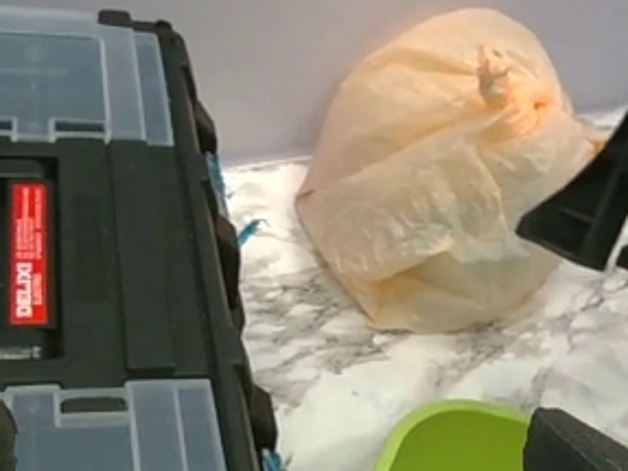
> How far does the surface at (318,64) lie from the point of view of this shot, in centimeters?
Its depth is about 75.6 centimeters.
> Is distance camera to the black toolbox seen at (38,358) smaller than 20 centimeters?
no
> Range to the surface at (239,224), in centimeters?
It's roughly 72.3 centimeters from the lens.
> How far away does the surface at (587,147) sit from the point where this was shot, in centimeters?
Estimated at 67.5 centimeters.
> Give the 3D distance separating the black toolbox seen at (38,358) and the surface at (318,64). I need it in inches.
roughly 18.6 inches
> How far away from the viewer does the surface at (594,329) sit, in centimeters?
Depth: 71.9 centimeters.
